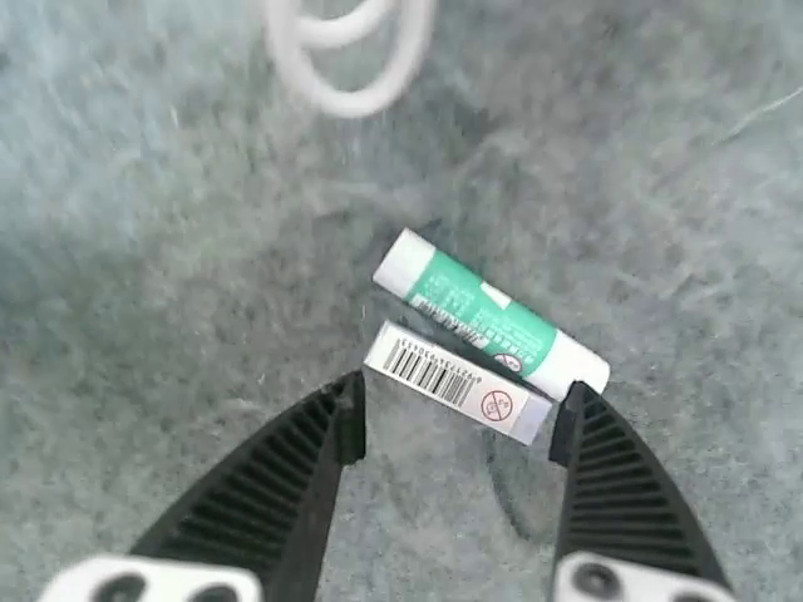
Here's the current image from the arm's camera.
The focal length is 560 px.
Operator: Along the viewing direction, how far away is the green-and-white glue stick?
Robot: 17.5 cm
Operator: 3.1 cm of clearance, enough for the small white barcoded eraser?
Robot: yes
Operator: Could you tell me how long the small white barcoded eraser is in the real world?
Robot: 5.9 cm
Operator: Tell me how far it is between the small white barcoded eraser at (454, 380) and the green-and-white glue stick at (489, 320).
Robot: 2.2 cm
